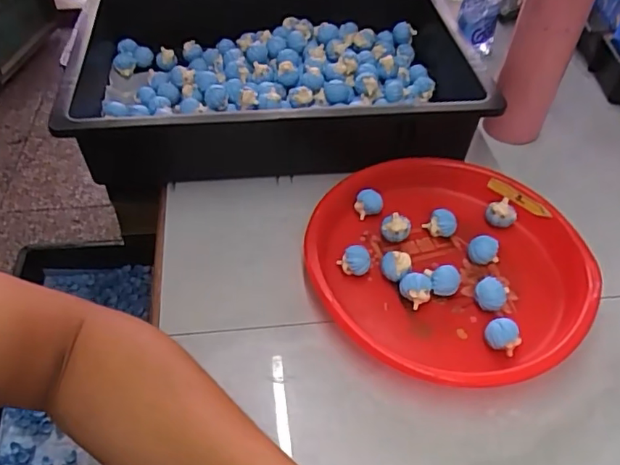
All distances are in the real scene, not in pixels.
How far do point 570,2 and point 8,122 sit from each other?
69.44 inches

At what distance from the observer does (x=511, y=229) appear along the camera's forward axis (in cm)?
54.8

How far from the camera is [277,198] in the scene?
1.913ft

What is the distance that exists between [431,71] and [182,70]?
0.32 m

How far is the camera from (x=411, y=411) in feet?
1.40

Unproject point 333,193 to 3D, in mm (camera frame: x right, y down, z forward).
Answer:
(23, -39, 543)

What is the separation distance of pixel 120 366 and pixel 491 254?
13.48 inches

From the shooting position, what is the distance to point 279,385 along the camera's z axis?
1.428 ft

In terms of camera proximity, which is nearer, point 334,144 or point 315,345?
point 315,345

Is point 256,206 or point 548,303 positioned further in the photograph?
point 256,206

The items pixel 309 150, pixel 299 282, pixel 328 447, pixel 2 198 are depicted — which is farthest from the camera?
pixel 2 198

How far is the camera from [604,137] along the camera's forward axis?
0.66 meters

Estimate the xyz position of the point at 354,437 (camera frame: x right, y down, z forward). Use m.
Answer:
(0.034, 0.156, 0.414)

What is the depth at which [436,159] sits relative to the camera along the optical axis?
578mm

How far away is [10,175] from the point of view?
1.60 metres

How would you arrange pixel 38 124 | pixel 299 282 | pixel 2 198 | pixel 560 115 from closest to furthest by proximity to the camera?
pixel 299 282
pixel 560 115
pixel 2 198
pixel 38 124

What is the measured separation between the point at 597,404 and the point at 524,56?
34.7cm

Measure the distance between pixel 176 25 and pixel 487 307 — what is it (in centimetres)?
57.3

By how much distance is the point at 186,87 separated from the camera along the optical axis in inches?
25.88

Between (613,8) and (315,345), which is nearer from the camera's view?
(315,345)

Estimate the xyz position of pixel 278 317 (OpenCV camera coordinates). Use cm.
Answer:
(-2.9, 7.6, 48.3)

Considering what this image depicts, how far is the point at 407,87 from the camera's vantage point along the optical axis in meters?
0.67

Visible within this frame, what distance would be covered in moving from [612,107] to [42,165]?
60.12 inches
